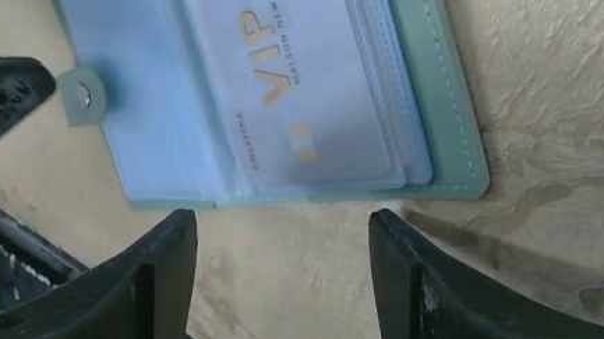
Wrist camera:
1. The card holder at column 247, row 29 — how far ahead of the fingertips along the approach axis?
That'd be 4 cm.
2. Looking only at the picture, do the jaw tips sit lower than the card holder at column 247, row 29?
Yes.
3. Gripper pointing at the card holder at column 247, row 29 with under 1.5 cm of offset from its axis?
no
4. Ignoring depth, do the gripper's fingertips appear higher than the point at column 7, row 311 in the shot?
Yes.
